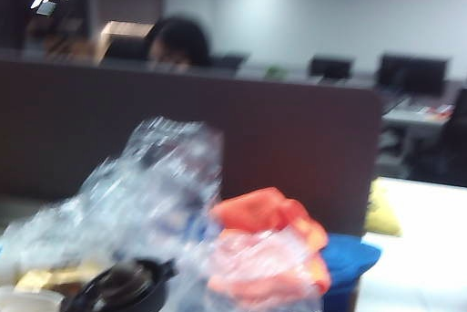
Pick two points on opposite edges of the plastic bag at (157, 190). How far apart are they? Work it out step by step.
Physical size ≈ 30.3 cm
Endpoints: (60, 266), (221, 141)
Size in the image = sqrt((221 - 60)^2 + (266 - 141)^2) = 204 px
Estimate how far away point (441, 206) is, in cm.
122.2
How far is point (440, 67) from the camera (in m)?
3.82
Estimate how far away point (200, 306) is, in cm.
53.3
